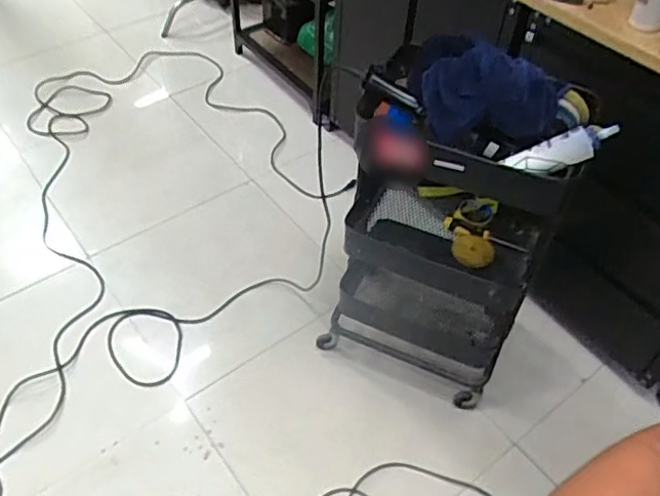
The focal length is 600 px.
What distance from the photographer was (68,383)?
1.61 m

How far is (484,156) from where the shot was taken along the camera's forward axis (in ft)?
3.64

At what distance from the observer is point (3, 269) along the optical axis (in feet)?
6.36

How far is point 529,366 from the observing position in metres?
1.65

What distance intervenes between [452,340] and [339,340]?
12.42 inches

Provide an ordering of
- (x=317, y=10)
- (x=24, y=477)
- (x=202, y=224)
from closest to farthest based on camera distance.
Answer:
(x=24, y=477) < (x=202, y=224) < (x=317, y=10)

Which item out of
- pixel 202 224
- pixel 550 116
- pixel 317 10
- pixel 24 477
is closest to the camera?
pixel 550 116

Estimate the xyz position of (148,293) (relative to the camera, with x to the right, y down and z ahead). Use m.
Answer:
(-0.535, 0.134, 1.769)

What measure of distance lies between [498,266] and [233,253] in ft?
2.74

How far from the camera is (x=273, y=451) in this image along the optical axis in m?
1.50

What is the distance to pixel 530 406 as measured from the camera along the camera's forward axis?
154.7cm

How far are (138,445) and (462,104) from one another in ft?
3.61

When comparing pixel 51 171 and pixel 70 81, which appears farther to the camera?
pixel 70 81

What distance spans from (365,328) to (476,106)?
0.70 metres

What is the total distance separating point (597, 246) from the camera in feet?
4.55

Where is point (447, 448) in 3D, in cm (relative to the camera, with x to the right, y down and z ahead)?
(29.2, 49.9, 149.6)

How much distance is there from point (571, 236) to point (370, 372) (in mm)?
633

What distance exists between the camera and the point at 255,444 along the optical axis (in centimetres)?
150.5

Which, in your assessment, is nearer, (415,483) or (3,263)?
(415,483)

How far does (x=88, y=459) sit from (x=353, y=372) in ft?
2.28

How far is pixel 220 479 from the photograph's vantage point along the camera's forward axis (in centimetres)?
144.8

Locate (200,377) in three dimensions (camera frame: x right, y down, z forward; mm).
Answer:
(-360, 360, 1671)

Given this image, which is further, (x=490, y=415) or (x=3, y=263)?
(x=3, y=263)
